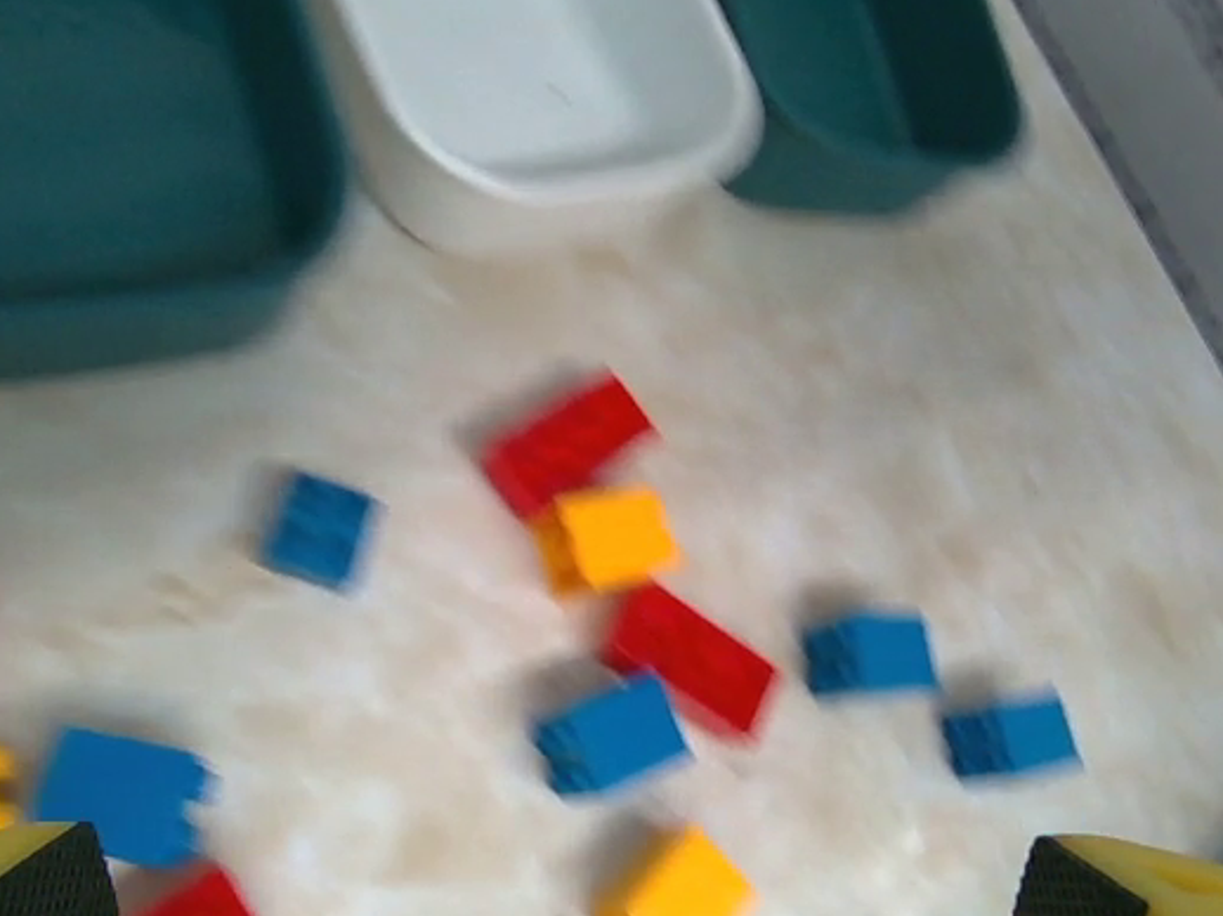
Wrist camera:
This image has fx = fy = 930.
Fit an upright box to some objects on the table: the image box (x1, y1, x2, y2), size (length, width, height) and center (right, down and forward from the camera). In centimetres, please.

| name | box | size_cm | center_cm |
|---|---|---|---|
| blue toy brick | [534, 675, 689, 796] | [4.4, 3.1, 3.2] | [-0.4, 10.0, 32.2] |
| yellow toy brick | [531, 489, 680, 595] | [4.3, 3.6, 3.2] | [-0.5, 3.4, 35.0] |
| blue toy brick | [803, 611, 937, 696] | [4.1, 3.1, 3.2] | [10.4, 8.2, 38.3] |
| blue toy brick | [942, 694, 1079, 779] | [4.4, 2.8, 3.2] | [16.8, 12.0, 39.8] |

